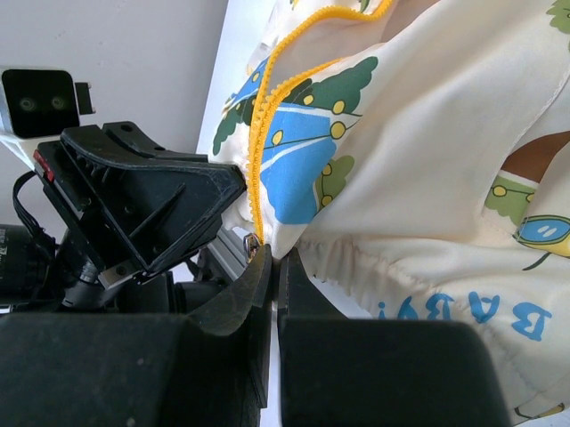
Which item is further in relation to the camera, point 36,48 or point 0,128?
point 36,48

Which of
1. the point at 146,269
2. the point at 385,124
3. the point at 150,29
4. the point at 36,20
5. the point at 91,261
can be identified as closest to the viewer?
the point at 385,124

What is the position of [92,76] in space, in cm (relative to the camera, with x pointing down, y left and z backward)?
(-20.8, 30.9, -53.2)

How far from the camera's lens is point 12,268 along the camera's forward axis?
0.23 metres

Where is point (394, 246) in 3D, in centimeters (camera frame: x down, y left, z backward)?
(1.8, -5.0, -17.2)

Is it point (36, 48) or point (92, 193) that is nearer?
point (92, 193)

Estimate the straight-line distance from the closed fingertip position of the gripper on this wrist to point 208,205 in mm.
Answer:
54

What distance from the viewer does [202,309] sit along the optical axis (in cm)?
8.3

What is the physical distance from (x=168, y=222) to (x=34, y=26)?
1.564ft

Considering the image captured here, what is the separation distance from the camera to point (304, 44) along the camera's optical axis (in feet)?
0.54

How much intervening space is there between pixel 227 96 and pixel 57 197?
36.1 cm

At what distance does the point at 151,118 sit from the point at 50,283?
0.41 m

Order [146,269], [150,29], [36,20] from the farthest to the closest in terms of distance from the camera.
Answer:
[150,29] > [36,20] > [146,269]

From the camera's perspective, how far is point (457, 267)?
0.536 ft

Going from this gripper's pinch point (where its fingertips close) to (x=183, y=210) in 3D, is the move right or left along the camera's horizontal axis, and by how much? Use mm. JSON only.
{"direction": "left", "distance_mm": 54}

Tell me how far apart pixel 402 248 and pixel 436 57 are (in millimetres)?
87

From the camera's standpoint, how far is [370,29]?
0.17 m

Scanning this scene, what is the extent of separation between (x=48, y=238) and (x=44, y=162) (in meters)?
0.07

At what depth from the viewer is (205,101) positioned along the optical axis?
634 mm

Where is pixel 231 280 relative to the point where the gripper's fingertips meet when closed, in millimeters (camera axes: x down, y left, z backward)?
(73, 76, -313)

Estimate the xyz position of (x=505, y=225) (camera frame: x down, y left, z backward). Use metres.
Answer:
(0.007, -0.103, -0.167)

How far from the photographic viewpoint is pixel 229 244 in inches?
19.30

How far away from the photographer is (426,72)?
5.72 inches

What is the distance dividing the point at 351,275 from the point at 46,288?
0.723 ft

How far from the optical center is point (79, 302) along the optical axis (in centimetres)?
26.9

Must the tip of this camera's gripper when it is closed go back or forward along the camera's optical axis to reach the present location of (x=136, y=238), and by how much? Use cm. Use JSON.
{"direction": "forward", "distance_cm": 4.9}

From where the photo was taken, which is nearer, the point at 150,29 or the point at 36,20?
the point at 36,20
